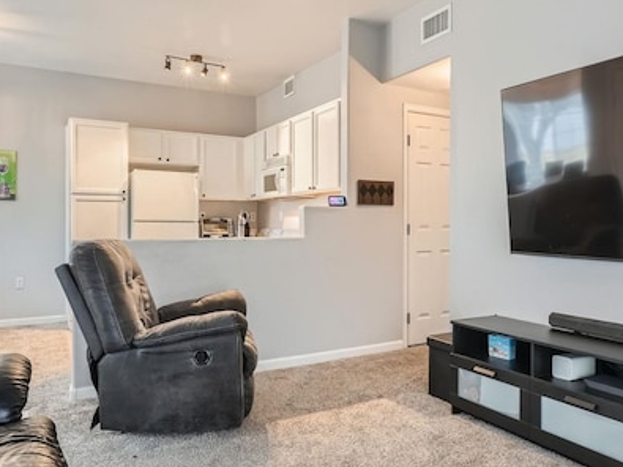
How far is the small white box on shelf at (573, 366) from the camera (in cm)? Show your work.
Opposite edges: (551, 367), (595, 367)
True span ~ 22.2 cm
Span in pixels = 595 - 551 = 44 px
Focal length ~ 540 px
Distance = focal length * true span / span in pixels = 540 * 22.2 / 44 = 272.5 cm
